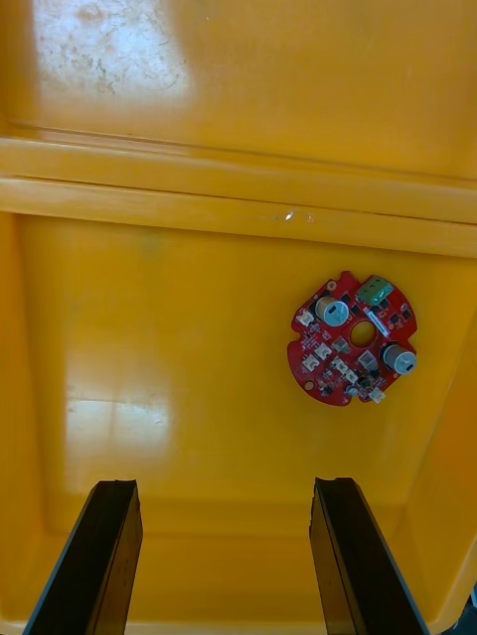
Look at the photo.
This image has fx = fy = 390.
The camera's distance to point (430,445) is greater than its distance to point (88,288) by 59 mm.
